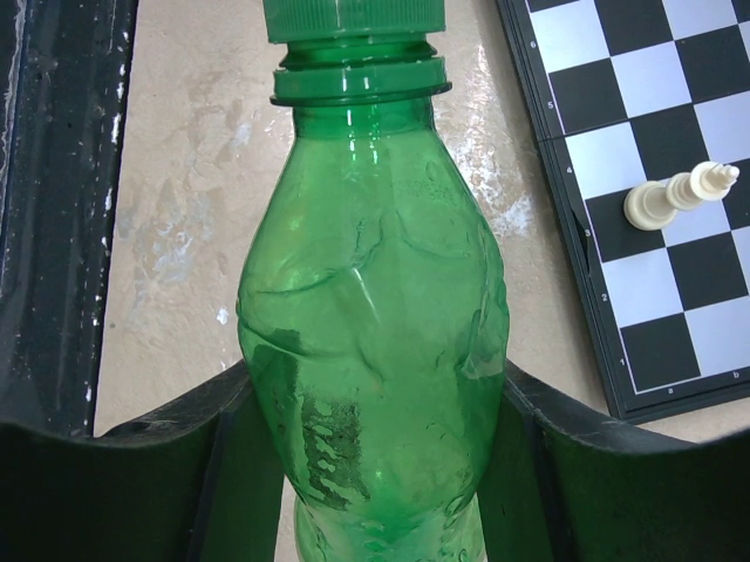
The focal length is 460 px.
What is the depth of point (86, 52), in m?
0.276
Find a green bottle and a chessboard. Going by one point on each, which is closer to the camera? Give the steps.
Green bottle: pixel (373, 309), depth ≈ 7.9 cm
Chessboard: pixel (636, 84), depth ≈ 24.7 cm
Compare the depths: 7.9 < 24.7
Closer to the camera: green bottle
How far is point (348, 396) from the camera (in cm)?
8.2
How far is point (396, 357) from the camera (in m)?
0.081
